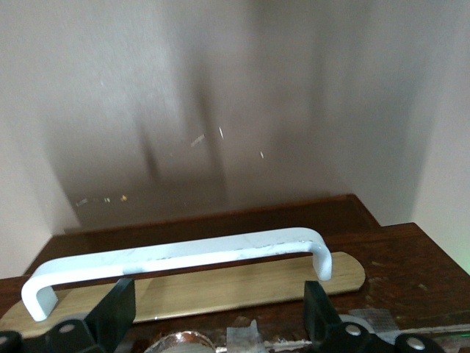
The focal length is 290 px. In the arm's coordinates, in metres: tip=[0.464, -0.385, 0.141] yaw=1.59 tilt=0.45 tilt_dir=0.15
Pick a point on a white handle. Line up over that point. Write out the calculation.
White handle: at (261, 244)
Where the gripper would land: (218, 263)
Gap right in the image ~ 0.028 m
Gap up in the image ~ 0.008 m
Image right, in the arm's axes = (cos(yaw), sin(yaw)) = (cos(1.59), sin(1.59)) = (-0.019, 1.000)
Image up, in the arm's axes = (-sin(yaw), cos(yaw)) = (-1.000, -0.019)
Move = gap right * image right + gap up * image up = 0.028 * (-0.019, 1.000) + 0.008 * (-1.000, -0.019) = (-0.009, 0.028) m
Target = tip + move = (0.464, -0.385) + (-0.009, 0.028) = (0.455, -0.357) m
Distance to move = sqrt((-0.009)**2 + 0.028**2) = 0.029 m
Already lined up (within 0.02 m)? 0.029 >= 0.02, so no
